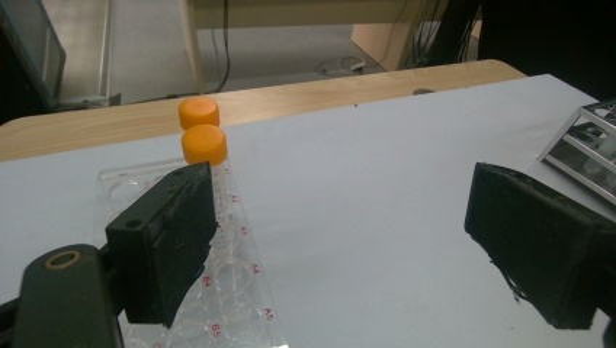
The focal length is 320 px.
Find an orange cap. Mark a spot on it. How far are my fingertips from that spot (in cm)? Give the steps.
Where the fingertips would meet: pixel (335, 179), depth ≈ 11.2 cm
Orange cap: pixel (204, 139), depth ≈ 14.9 cm
Ahead = object depth − fingertip depth = 14.9 − 11.2 = 3.7 cm
Right of the fingertips ≈ -5.9 cm
Down from the fingertips ≈ -1.8 cm
Straight-line distance = √(ahead² + right² + down²) = √(3.7² + (-5.9)² + (-1.8)²) = 7.2 cm
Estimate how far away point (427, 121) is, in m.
0.402
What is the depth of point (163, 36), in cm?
202.7
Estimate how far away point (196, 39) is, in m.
1.421
